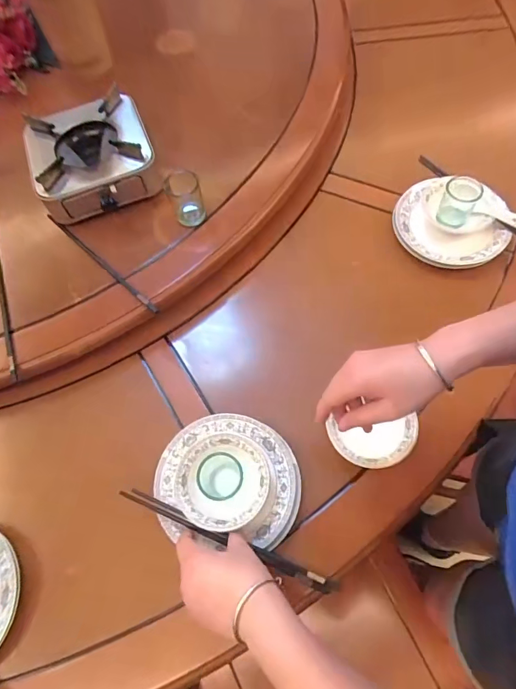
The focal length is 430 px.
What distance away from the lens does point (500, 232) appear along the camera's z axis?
65.2 centimetres

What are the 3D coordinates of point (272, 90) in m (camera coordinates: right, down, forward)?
(0.042, -0.728, 1.230)

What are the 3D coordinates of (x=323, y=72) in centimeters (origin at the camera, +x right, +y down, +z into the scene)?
(17.7, -73.9, 116.8)

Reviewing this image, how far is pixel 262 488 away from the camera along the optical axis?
49.9cm

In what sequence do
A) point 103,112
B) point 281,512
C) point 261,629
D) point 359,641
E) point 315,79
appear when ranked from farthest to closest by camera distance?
point 315,79, point 359,641, point 103,112, point 281,512, point 261,629

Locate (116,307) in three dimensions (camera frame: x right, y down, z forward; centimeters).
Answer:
(-21.7, -5.6, 65.6)

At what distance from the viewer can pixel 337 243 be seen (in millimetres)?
708

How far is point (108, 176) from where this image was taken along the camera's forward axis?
606mm

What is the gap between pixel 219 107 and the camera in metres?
1.233

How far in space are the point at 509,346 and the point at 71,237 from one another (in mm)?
581

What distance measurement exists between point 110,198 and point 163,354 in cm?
23.8

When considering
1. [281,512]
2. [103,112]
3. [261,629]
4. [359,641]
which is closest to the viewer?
[261,629]

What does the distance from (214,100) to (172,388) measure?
937 mm

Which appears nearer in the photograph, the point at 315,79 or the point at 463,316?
the point at 463,316

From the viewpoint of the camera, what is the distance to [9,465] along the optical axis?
573mm

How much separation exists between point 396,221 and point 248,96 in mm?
760

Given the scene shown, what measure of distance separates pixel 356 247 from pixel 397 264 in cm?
7.1

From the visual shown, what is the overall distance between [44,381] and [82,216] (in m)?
0.246

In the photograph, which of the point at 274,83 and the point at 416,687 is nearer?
the point at 416,687

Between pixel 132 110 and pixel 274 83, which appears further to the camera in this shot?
pixel 274 83

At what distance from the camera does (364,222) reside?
70.9 cm

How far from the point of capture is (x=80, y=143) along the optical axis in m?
0.649

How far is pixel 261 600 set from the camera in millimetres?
370
